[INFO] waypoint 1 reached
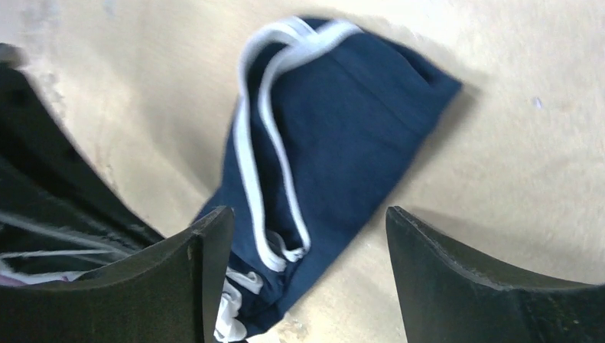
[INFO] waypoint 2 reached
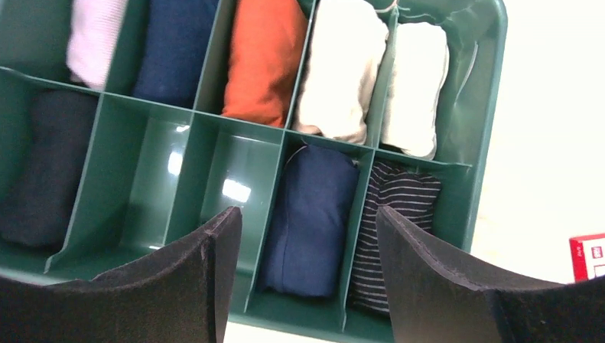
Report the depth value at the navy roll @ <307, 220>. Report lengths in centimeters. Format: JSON {"result_cm": 22.7}
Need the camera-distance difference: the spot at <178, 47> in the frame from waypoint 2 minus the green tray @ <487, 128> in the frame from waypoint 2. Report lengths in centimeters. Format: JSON {"result_cm": 3.2}
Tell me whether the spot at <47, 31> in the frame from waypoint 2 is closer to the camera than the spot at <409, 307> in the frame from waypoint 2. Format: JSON {"result": false}
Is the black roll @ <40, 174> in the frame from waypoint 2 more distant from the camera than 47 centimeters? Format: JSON {"result": false}
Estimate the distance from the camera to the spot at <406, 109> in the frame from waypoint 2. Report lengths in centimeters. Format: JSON {"result_cm": 23.6}
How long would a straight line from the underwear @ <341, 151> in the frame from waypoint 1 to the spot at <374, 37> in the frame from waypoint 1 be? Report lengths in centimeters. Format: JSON {"result_cm": 5.2}
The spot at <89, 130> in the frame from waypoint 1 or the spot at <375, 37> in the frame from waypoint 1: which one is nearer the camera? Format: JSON {"result": "spot at <375, 37> in the frame from waypoint 1"}
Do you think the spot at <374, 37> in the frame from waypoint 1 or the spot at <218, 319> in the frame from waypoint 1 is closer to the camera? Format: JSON {"result": "spot at <374, 37> in the frame from waypoint 1"}
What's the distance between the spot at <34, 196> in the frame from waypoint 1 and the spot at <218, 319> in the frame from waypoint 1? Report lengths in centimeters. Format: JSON {"result_cm": 10.5}
